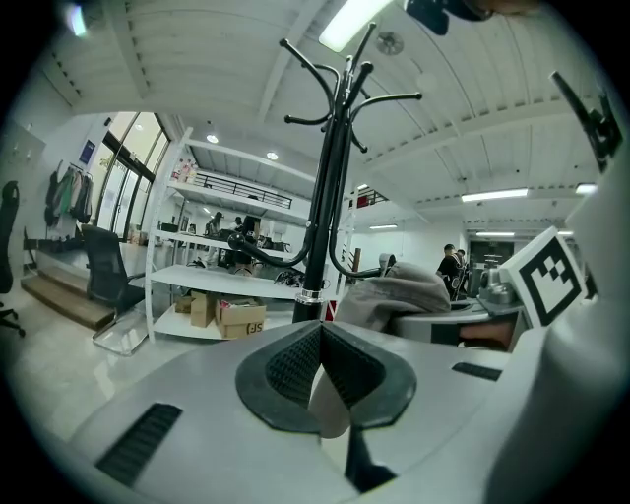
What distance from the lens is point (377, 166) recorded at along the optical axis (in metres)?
2.257

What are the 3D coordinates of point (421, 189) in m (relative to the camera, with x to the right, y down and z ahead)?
(2.308, -1.351, 2.745)

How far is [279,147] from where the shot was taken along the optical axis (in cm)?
219.1

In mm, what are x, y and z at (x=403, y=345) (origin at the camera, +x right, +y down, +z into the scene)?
(46, 51, 66)

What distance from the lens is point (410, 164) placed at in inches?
83.48

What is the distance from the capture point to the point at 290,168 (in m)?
1.348

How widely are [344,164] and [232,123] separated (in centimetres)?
259.3

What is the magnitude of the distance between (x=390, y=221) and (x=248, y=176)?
465.6cm

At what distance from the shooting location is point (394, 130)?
5.084ft

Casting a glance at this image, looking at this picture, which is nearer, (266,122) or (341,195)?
(341,195)

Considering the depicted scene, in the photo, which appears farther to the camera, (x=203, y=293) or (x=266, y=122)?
(x=266, y=122)

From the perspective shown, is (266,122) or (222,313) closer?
(222,313)

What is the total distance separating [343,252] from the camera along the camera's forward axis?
6.229 feet

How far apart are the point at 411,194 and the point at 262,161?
3.389 meters

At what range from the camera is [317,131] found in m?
1.802

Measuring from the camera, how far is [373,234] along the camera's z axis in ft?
17.550

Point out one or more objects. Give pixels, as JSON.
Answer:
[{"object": "cap", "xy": [400, 294]}]

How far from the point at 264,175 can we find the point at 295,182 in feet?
1.201
